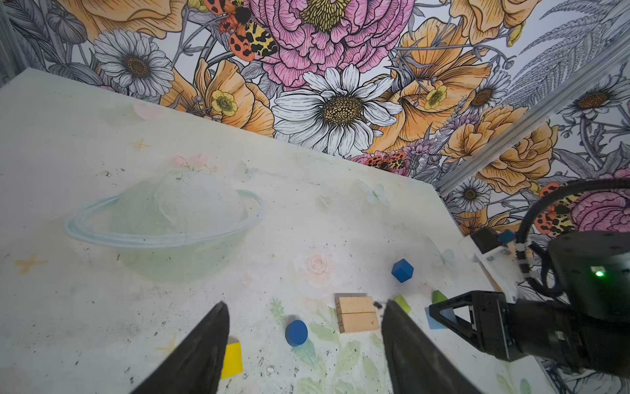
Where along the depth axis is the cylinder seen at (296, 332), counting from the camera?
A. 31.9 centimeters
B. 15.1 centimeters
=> A. 31.9 centimeters
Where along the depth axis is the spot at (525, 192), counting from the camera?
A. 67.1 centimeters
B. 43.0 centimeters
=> A. 67.1 centimeters
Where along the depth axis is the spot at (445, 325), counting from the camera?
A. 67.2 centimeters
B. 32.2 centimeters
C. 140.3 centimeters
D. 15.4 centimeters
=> B. 32.2 centimeters
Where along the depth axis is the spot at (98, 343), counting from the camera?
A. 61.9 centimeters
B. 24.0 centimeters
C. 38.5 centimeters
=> B. 24.0 centimeters
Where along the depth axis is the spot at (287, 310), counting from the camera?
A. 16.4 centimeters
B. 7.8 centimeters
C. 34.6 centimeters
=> C. 34.6 centimeters
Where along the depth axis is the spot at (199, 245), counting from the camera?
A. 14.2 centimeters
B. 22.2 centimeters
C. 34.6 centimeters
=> C. 34.6 centimeters
